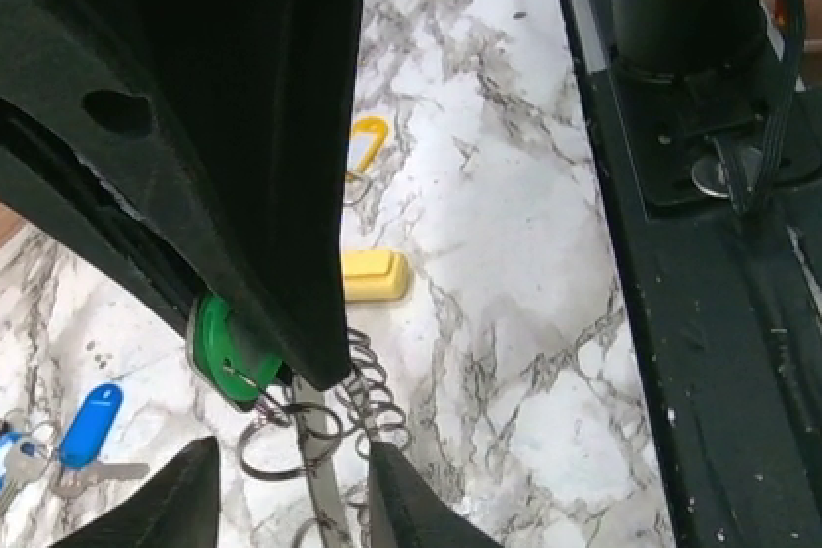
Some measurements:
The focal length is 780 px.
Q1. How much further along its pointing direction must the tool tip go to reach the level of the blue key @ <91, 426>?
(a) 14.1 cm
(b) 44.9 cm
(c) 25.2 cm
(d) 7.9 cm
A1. a

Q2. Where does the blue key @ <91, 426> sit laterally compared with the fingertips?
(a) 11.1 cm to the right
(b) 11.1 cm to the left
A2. b

